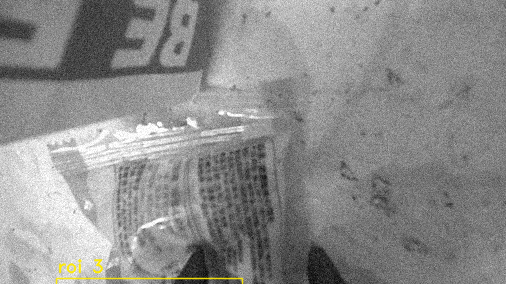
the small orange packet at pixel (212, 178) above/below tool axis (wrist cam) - Up: 2.9 centimeters.
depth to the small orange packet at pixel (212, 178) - 8.7 centimeters.
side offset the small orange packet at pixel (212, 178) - Left: 1.3 centimeters.
